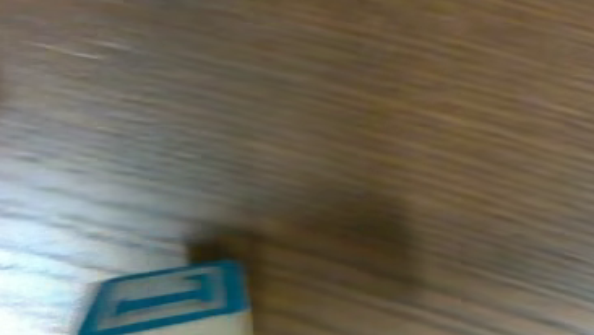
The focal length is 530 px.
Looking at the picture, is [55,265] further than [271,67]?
Yes

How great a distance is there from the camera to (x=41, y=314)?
0.141 metres

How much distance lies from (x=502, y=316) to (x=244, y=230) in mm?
60

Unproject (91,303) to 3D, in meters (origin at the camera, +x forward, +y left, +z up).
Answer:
(0.110, 0.041, -0.028)

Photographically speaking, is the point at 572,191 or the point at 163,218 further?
the point at 163,218

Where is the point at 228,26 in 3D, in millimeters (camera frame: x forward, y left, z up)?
(113, 14, 29)

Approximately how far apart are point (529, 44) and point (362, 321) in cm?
6.8

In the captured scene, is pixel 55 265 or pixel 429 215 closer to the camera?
pixel 429 215

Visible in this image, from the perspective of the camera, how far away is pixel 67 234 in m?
0.134

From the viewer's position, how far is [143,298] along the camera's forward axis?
108 millimetres

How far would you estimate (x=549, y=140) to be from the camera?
0.325 feet

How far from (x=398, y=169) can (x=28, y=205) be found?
0.298 feet

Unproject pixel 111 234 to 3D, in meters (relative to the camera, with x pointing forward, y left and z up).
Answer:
(0.130, 0.044, -0.016)

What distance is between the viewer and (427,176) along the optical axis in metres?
0.107

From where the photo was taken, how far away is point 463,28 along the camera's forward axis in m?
0.100

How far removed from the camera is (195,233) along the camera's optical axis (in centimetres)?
12.4

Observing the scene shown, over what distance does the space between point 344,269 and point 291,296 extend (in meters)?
0.015

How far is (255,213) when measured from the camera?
0.119m

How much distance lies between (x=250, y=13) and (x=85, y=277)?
7.6cm

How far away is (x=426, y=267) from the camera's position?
0.110 meters

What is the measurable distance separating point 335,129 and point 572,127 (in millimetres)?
47
